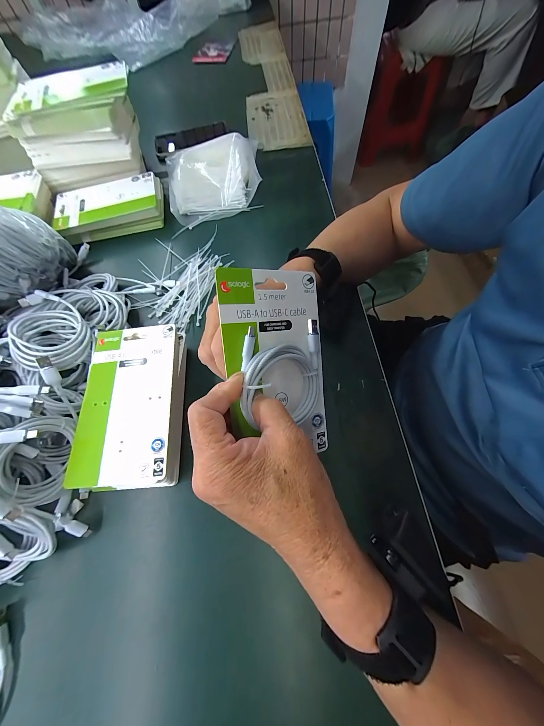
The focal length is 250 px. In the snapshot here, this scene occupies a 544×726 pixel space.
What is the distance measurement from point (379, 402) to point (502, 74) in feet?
5.59

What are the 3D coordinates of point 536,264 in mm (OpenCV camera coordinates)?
(214, -80, 203)

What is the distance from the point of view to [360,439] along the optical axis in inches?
11.74

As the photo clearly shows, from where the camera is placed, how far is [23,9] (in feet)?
2.83

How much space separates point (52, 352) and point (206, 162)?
0.43 meters

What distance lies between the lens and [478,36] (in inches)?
38.41

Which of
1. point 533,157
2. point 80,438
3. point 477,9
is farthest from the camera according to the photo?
point 477,9

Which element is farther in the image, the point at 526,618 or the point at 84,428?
the point at 526,618

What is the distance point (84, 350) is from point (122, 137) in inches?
15.03

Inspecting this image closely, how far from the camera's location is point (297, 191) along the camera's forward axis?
45.7cm

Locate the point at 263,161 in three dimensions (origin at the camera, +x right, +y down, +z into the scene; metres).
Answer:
(-0.018, -0.404, 0.504)

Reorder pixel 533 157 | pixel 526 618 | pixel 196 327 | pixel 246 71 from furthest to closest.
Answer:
pixel 246 71 → pixel 526 618 → pixel 196 327 → pixel 533 157

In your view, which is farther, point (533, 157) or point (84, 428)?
point (84, 428)

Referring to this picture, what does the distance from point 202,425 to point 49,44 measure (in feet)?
4.28

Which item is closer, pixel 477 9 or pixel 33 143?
pixel 33 143

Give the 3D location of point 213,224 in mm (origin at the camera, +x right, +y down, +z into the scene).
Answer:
(-105, -248, 448)

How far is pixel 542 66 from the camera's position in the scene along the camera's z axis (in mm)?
914

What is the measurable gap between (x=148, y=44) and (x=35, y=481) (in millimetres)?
1080

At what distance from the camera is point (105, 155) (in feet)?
1.44

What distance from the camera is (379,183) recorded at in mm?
1478

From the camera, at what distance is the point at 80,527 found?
262 mm

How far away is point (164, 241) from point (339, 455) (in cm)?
45.3

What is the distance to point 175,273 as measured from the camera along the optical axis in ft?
1.38
